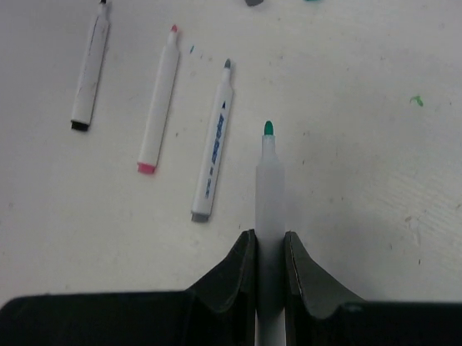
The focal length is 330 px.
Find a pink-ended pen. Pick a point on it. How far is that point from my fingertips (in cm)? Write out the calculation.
Where the fingertips would meet: at (269, 227), depth ≈ 14.9 cm
Pink-ended pen: at (148, 159), depth ≈ 22.9 cm
Forward = object depth - fingertip depth = 22.9 - 14.9 = 8.0 cm
Right of the fingertips ≈ -8.6 cm
Down from the fingertips ≈ -3.8 cm
Straight-line distance = √(forward² + right² + down²) = √(8.0² + (-8.6)² + (-3.8)²) = 12.3 cm
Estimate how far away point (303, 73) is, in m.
0.212
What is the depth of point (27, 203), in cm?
26.7
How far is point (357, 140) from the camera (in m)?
0.198
